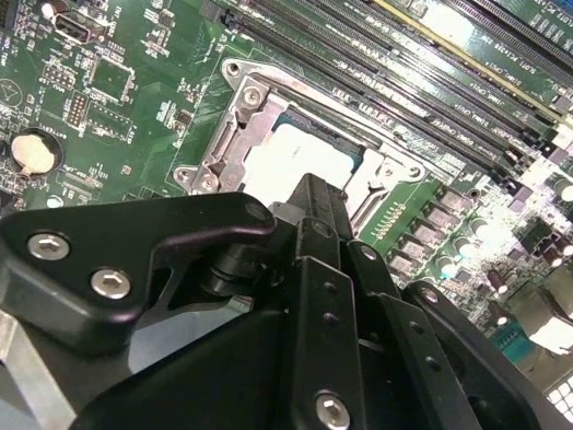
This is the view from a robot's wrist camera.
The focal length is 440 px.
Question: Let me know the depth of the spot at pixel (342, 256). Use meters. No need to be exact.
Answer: Depth: 0.13 meters.

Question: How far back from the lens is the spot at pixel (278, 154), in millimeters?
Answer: Somewhere near 196 millimeters.

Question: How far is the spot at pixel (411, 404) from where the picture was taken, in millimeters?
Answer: Roughly 78 millimeters.

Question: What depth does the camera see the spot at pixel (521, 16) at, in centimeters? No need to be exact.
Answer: I'd say 17 centimeters.

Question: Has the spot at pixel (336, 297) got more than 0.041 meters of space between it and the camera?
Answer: Yes

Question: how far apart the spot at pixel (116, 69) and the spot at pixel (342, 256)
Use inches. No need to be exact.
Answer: ~5 inches

